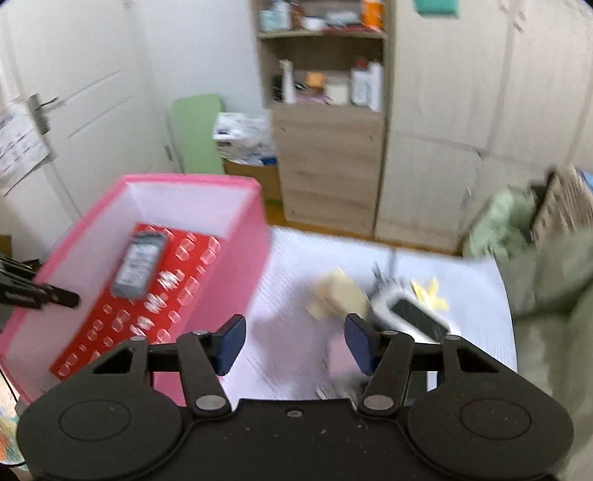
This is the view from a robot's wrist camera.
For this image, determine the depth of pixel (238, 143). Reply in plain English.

129.6 cm or so.

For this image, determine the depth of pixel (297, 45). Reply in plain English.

101.1 cm or so.

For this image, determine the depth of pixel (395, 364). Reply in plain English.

7.1 cm or so.

